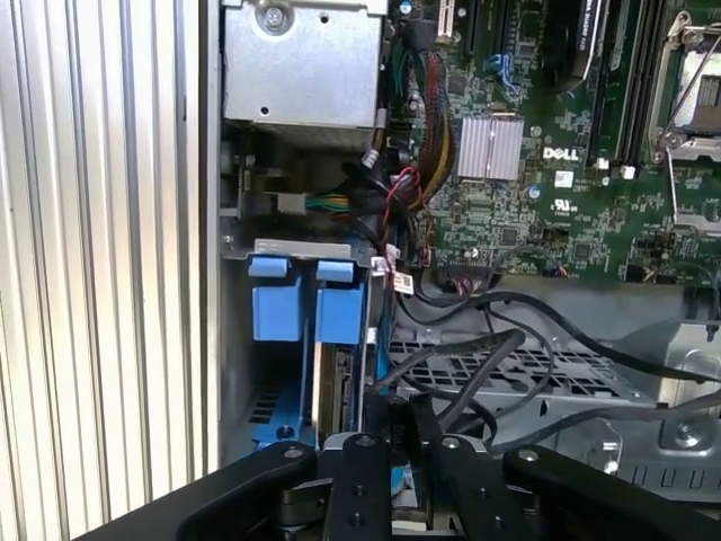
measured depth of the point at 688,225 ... 34.0 centimeters
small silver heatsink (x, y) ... 490,148
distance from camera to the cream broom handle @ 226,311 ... Not visible
